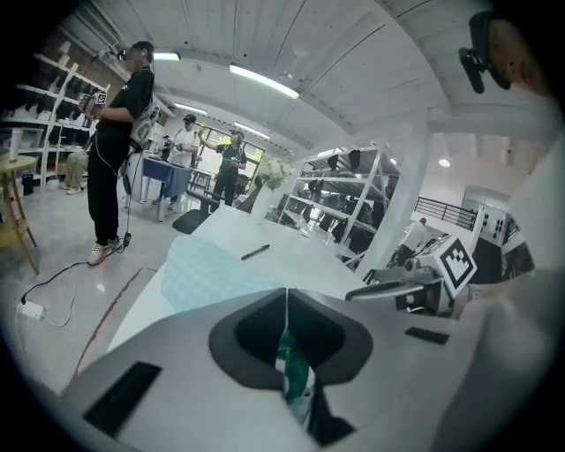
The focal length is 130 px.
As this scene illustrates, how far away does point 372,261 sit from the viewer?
133.3 cm

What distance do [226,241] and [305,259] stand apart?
0.882ft

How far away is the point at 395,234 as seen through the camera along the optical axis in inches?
48.36

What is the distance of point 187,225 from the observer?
0.919 metres

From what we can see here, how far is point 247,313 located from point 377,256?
1.659 metres

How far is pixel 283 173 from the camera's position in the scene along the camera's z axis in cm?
55.0

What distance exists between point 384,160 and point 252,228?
1.721 m

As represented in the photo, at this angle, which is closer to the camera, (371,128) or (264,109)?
(371,128)

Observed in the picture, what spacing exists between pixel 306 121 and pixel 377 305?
12.384ft

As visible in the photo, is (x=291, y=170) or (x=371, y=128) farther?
(x=371, y=128)

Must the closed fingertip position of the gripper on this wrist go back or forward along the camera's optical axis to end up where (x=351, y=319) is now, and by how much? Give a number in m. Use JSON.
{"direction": "back", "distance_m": 0.047}

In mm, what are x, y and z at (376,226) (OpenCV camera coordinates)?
(1204, 11, 1552)

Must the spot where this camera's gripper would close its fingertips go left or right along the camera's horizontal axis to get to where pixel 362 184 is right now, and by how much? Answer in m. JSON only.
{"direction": "right", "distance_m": 0.841}

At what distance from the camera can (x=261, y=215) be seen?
61.6 cm

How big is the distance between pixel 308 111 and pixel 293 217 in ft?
7.781

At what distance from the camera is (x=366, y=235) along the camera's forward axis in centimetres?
172.8

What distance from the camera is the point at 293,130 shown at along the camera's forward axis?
348.1cm

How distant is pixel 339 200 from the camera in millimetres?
1717

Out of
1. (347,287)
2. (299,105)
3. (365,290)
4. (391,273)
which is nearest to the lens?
(365,290)

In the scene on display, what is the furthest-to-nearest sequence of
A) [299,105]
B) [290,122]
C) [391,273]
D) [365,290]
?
[290,122] → [299,105] → [391,273] → [365,290]

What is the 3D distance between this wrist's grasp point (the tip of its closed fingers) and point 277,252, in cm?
31.8

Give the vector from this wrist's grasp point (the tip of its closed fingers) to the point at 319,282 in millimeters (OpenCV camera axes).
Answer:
(87, 103, 236)

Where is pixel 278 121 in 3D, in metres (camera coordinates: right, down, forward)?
(-0.170, -2.968, 3.234)

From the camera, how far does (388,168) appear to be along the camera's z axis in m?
1.400

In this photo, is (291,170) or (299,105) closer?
(291,170)

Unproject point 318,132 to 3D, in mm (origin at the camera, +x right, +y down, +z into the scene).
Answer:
(900, -2485, 3101)

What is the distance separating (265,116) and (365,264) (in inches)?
165.83
